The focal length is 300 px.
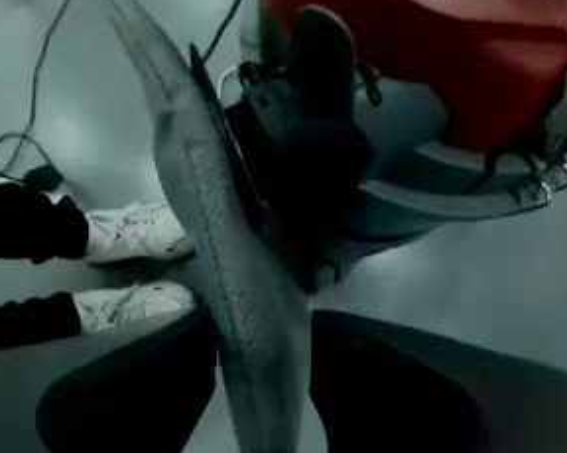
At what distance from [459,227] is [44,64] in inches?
42.26

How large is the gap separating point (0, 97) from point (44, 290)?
0.56m

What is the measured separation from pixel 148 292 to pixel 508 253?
66.1 centimetres

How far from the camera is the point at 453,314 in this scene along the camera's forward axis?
0.51m

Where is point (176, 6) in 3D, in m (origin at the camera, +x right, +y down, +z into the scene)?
(-0.279, -0.559, 0.605)

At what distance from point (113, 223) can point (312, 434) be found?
18.26 inches

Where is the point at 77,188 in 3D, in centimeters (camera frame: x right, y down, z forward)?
(-42.2, -6.5, 53.0)

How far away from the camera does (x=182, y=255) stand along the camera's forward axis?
49.1cm

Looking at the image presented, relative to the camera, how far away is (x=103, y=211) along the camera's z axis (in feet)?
1.38

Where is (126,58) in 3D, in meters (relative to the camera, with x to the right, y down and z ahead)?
(-0.377, -0.390, 0.579)

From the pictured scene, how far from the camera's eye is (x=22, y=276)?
19.69 inches

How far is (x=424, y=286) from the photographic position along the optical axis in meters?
0.51

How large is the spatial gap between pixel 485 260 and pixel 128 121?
0.77 metres

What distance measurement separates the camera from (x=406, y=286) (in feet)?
1.68

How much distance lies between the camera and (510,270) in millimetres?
518

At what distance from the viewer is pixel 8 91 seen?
0.57 metres

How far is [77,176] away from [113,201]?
111 mm

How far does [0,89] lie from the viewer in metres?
0.57
